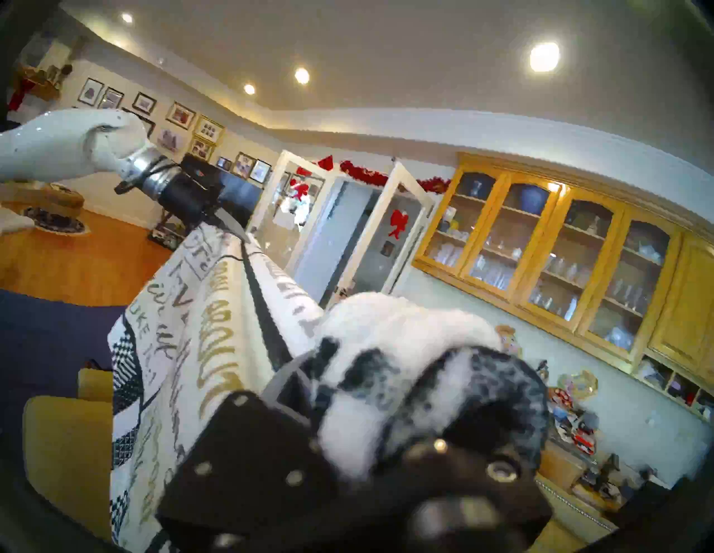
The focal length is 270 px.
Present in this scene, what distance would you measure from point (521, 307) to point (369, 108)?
2.517 metres

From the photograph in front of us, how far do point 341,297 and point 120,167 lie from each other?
74.65 inches

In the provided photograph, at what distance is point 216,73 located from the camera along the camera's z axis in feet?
11.517

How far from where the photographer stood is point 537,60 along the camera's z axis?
126.3 centimetres

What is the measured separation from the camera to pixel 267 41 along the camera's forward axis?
232.8 cm

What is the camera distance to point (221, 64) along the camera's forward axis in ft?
10.344

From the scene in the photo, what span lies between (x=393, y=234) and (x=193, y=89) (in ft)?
13.349

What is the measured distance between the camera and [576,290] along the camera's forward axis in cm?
157.9

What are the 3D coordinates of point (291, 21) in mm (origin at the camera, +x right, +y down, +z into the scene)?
(-499, -2094, 1920)

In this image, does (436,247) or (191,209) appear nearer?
(191,209)

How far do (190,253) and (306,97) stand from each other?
3568 mm

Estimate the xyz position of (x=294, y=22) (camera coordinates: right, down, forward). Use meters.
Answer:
(-0.479, -2.083, 1.915)

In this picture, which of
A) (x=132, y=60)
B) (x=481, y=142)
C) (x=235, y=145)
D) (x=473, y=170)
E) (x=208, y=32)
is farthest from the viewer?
(x=235, y=145)

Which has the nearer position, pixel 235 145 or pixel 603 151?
pixel 603 151

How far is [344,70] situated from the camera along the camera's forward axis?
2349mm

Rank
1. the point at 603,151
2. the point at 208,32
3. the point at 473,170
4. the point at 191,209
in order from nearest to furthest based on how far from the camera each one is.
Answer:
the point at 191,209 → the point at 603,151 → the point at 473,170 → the point at 208,32

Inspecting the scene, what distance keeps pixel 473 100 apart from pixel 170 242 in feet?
14.523

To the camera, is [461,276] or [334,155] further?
[334,155]

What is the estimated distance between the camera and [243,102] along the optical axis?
4.128 metres

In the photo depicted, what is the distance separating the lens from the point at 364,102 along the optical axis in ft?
9.116

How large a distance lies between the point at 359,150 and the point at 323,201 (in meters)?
0.806

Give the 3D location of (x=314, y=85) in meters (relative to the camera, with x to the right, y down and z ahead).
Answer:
(-0.419, -2.124, 2.857)

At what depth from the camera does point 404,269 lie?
2.718 metres
